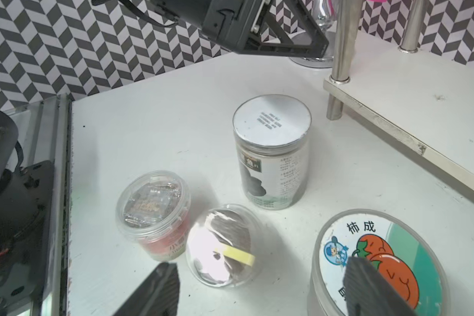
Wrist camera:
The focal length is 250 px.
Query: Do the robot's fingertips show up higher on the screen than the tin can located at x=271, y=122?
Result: No
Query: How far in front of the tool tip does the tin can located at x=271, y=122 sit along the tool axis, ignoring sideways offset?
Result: Approximately 169 millimeters
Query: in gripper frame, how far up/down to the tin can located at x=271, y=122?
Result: Down by 29 millimeters
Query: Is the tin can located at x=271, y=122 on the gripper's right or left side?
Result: Right
